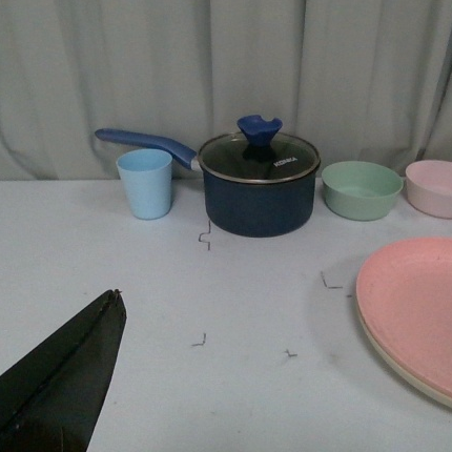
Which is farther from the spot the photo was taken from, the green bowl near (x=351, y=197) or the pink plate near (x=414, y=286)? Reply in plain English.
The green bowl is more distant.
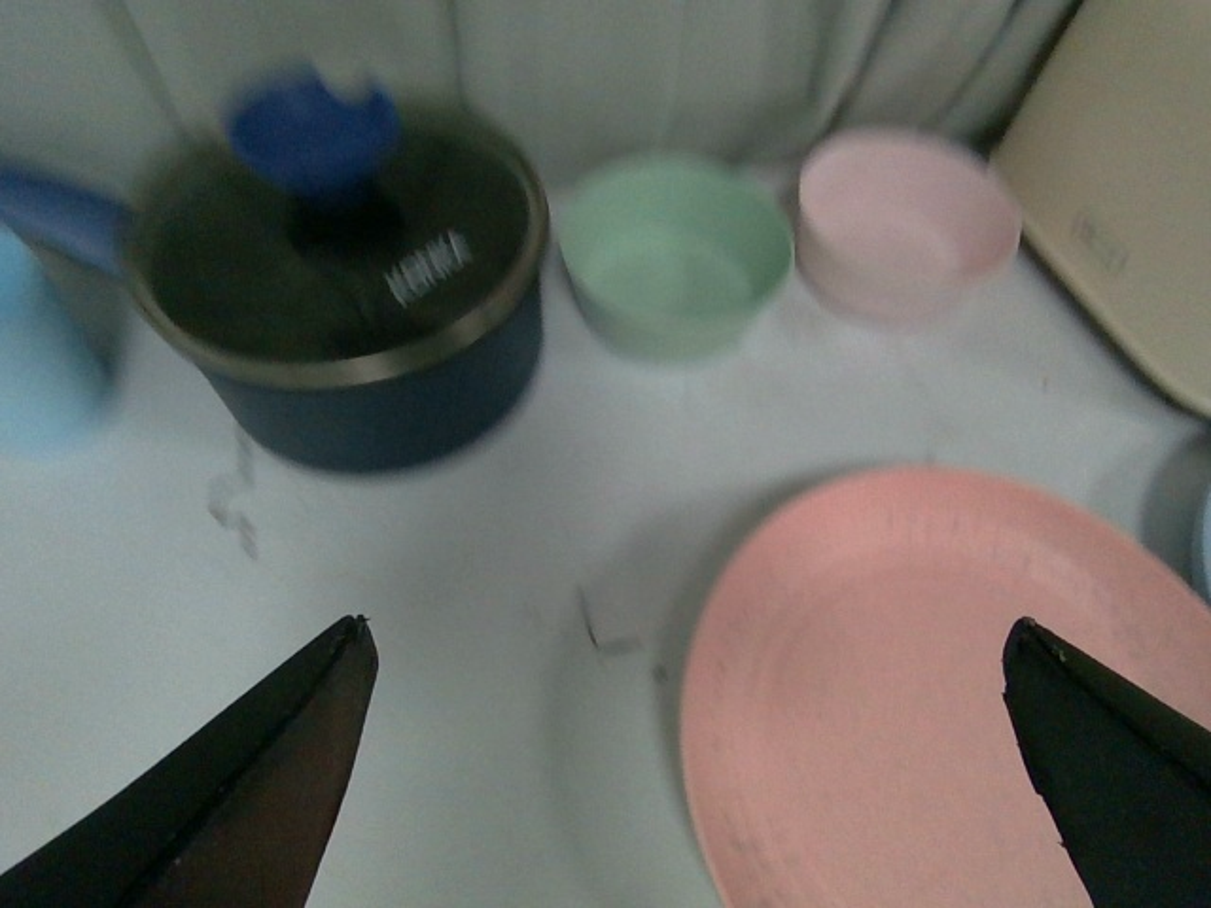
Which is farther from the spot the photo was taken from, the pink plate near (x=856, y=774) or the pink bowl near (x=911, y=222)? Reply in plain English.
The pink bowl is more distant.
